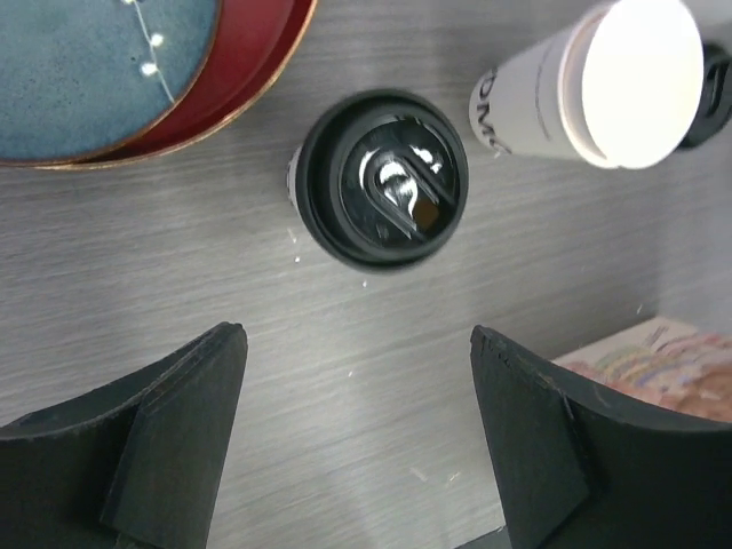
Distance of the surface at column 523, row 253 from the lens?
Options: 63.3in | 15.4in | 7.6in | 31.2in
15.4in
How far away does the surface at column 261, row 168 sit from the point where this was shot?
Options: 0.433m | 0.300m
0.300m
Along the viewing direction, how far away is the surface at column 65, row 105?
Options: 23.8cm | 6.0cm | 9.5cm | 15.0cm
23.8cm
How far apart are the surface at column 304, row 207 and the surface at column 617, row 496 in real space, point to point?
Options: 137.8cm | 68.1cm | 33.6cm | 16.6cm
16.6cm
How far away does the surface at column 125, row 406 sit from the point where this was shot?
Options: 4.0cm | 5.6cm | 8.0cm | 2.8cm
8.0cm
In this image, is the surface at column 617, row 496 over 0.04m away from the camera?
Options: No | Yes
Yes
